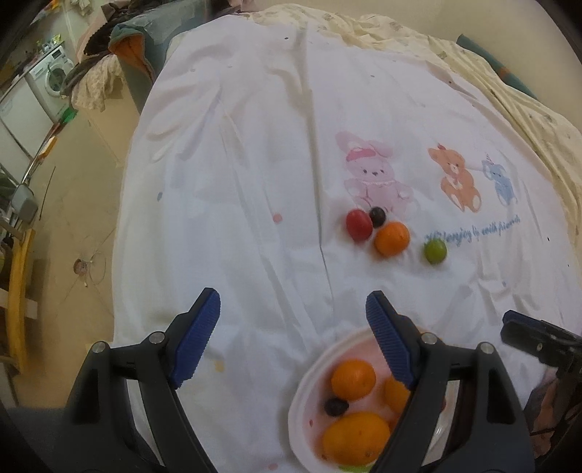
### Please report the distance between the lens and the green fruit located at (435, 251). Report lengths in cm.
24.1

### Need the farther of the spot at (337, 395) and the dark grape located at (377, 215) from the camera.
dark grape located at (377, 215)

### Depth comparison between the spot at (341, 422) and the red tomato located at (358, 225): which is farther?
red tomato located at (358, 225)

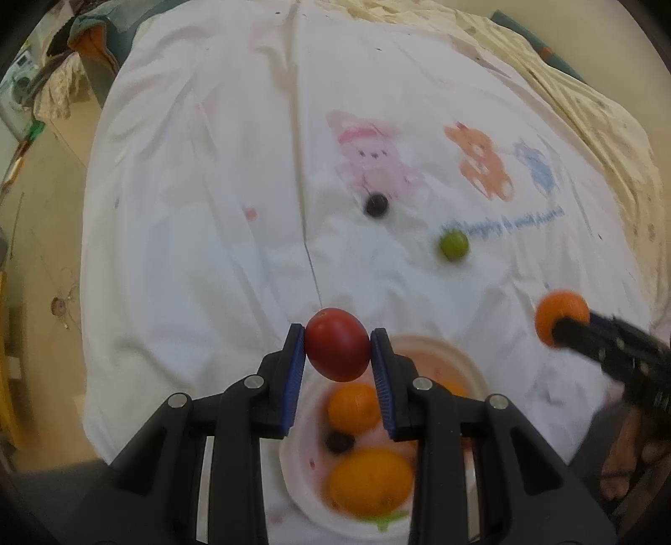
### Please report the distance between the lens and the spot at (302, 70). Report lengths in cm.
27.2

### Need the farther of the red tomato located at (336, 343) and the white plate located at (432, 348) from the camera.
white plate

### Depth comparison between the spot at (290, 120) and the spot at (414, 126): which is farther?
spot at (414, 126)

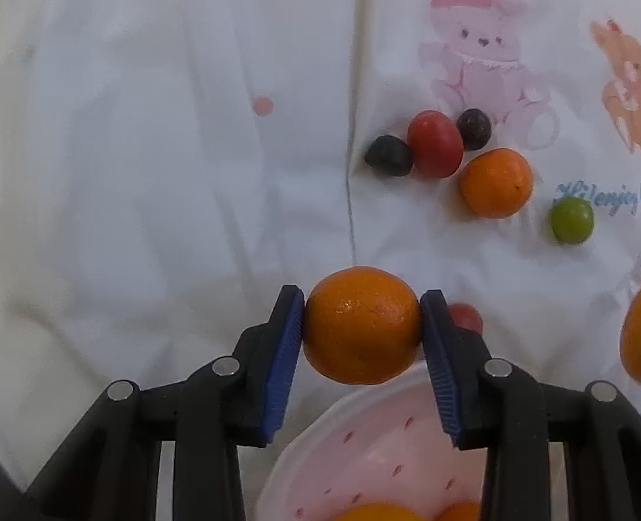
### Please report the distance between the lens and the pink strawberry-shaped bowl located at (359, 436). Report lengths in cm.
18.7

### Need the farther of the green fruit located at (571, 221) and the spot at (58, 110) from the camera.
green fruit located at (571, 221)

### Depth comparison between the spot at (260, 84) and the spot at (77, 291): which is farther?
spot at (260, 84)

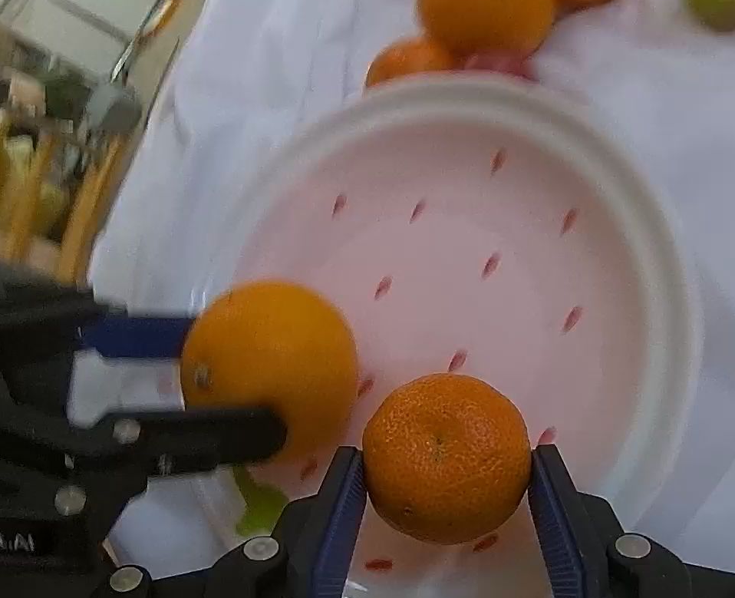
### Please report the distance between the lens and the small dimple located at (440, 441). Report lengths in cm.
10.2

### Need the farther of the spot at (616, 148) and the spot at (130, 525) from the camera.
spot at (130, 525)

### Depth comparison between the spot at (190, 444) and the spot at (513, 29): which is farther?
spot at (513, 29)

